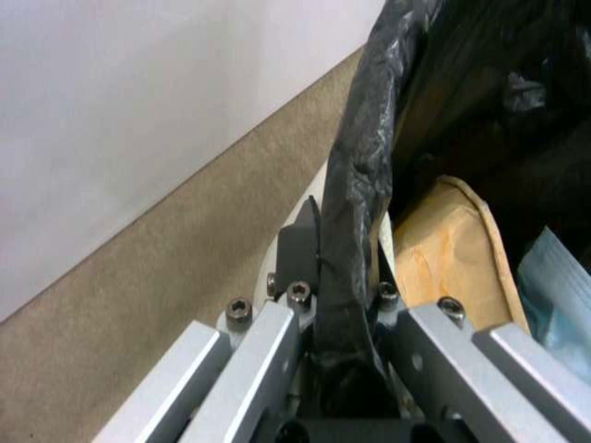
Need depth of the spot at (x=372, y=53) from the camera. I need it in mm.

120 mm or so.

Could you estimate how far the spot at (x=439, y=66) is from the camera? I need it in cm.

It's about 14.9 cm away.

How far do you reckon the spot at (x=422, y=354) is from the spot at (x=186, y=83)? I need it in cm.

It's about 37.7 cm.

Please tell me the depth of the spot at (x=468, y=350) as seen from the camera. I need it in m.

0.071 m or so.

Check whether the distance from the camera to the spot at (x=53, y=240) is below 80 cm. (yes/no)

Yes

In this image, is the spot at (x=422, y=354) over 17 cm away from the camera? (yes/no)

No

